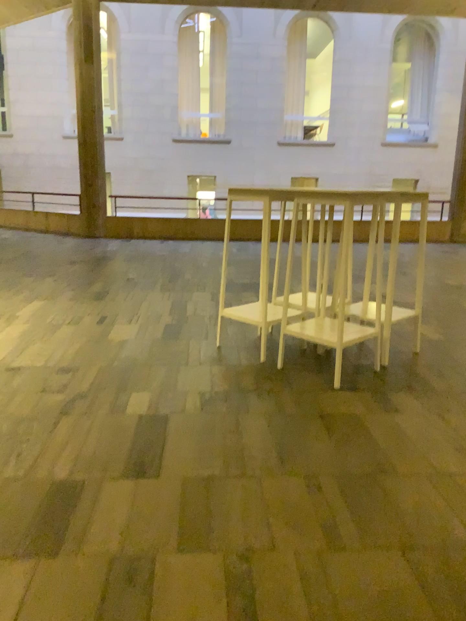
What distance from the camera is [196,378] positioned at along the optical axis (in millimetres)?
3154

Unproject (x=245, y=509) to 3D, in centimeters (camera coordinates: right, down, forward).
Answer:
(5, 76, 190)

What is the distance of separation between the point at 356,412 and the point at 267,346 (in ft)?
3.81

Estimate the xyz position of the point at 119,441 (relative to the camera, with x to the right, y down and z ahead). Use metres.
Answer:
(-0.52, 0.64, 2.38)

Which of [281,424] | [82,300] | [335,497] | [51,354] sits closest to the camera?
[335,497]

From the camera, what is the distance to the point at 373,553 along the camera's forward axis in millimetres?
1697

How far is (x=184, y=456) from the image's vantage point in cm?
226

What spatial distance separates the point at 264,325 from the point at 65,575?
2370 mm

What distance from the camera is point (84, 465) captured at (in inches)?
85.6

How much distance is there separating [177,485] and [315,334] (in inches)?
68.3

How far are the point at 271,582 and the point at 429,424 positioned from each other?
1356 millimetres

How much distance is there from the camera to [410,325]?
14.1 ft

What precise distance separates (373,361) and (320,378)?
47 cm

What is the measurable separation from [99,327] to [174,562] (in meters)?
2.72

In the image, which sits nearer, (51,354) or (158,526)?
(158,526)

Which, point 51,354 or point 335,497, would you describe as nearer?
point 335,497

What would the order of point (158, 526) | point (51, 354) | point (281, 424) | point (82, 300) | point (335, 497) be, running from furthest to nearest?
point (82, 300), point (51, 354), point (281, 424), point (335, 497), point (158, 526)

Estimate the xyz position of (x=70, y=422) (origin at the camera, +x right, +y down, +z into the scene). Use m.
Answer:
(-0.80, 0.59, 2.56)

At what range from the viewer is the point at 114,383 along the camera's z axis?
3047mm

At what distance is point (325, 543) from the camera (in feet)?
5.69

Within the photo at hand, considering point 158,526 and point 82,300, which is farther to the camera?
point 82,300

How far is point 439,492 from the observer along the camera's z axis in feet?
6.63

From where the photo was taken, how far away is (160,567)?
5.29 ft
